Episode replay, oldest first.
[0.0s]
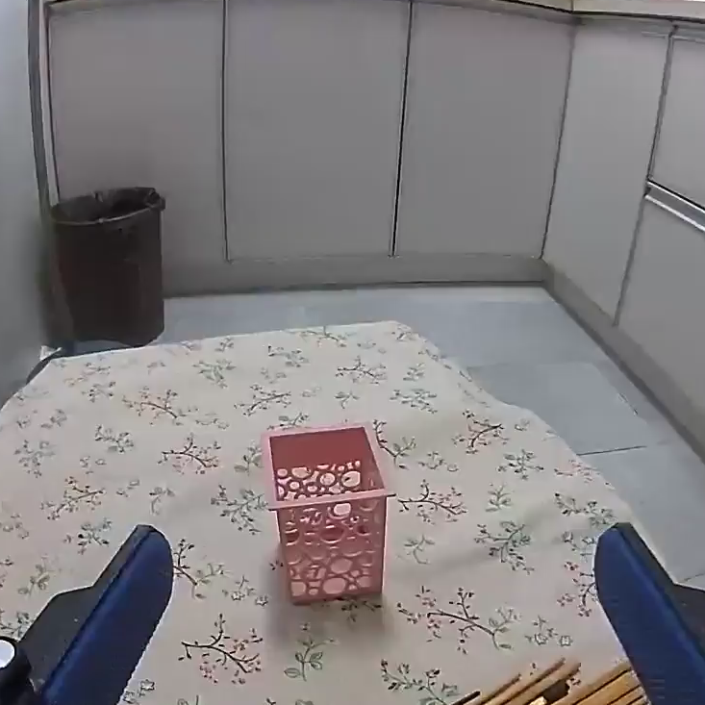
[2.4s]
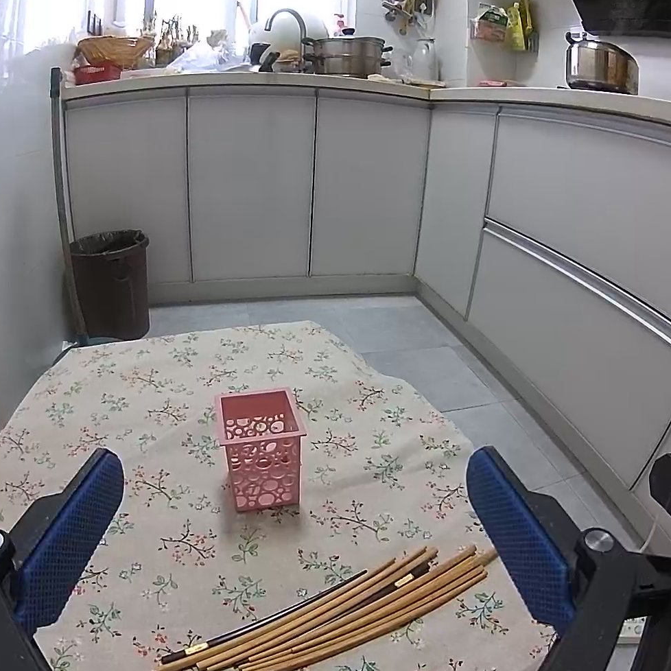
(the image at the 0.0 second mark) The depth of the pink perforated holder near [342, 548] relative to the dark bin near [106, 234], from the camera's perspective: closer.
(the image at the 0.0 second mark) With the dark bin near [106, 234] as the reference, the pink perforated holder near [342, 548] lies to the right in the picture.
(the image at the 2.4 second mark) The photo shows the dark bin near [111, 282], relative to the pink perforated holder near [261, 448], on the left.
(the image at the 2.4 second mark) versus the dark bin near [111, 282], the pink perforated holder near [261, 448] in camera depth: closer
